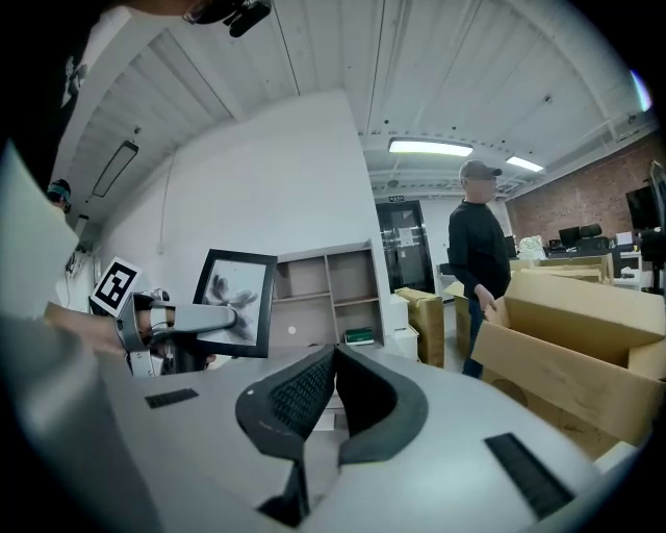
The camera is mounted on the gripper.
what is distance of the spot at pixel (438, 206) to the camera
Report lengths in m. Roughly is fine.
3.5
Camera-to-spot at pixel (209, 243) range (m)? Roughly is fine.
1.0
How far away from the viewer does the spot at pixel (404, 277) sit (m)? Roughly is fine.
3.7
The spot at pixel (378, 292): less than 0.6 meters from camera? (yes/no)
no
i need the depth for the spot at pixel (429, 227)
Report lengths in m. Roughly is fine.
3.6
Give me the depth of the spot at pixel (420, 174). Report lengths in m. Roughly is fine.
2.5
the spot at pixel (224, 351) further than 0.08 meters from cam
(yes/no)
yes
how far is the spot at pixel (224, 351) from the spot at pixel (404, 277) in real life
Report lengths in m. Roughly is fine.
4.0
